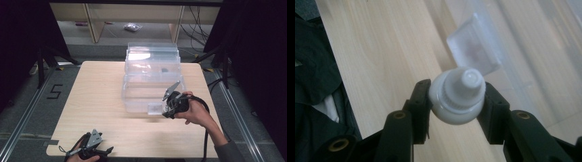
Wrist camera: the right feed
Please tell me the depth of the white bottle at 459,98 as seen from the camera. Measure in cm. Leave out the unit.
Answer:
7
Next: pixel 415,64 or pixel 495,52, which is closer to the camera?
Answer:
pixel 495,52
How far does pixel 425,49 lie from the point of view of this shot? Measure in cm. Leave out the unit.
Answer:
25
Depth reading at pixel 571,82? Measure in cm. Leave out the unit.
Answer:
25
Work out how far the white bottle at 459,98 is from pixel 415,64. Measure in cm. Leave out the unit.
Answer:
18
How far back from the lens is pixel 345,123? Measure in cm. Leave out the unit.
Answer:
31
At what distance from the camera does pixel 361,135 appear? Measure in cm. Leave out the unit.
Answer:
23
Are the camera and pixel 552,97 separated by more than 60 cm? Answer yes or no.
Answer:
No
